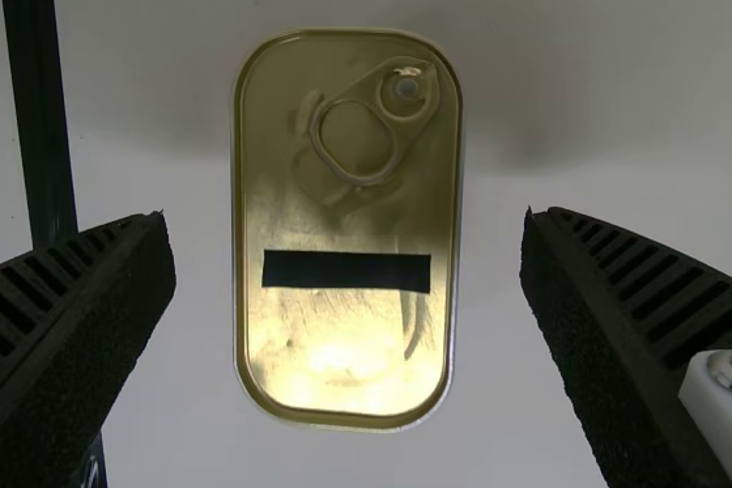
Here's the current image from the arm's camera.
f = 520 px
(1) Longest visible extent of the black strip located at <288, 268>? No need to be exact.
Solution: 4 centimeters
